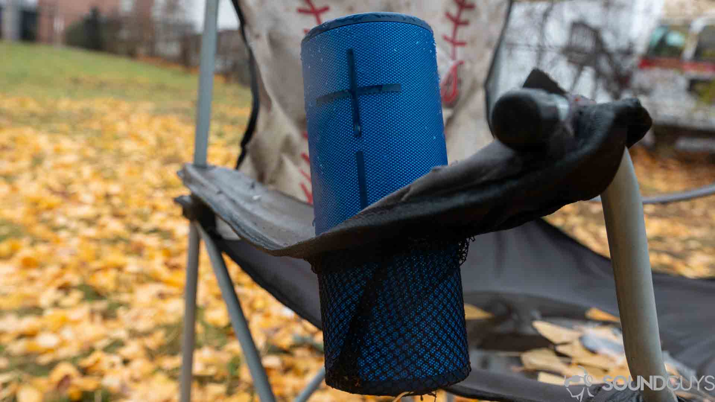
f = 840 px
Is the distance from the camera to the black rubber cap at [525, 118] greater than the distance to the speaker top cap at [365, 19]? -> Nope.
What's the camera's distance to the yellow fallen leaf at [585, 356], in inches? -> 28.4in.
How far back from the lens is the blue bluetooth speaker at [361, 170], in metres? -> 0.440m.
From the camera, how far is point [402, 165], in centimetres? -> 44.2cm.
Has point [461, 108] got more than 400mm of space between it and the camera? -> Yep.
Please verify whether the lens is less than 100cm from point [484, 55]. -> Yep.
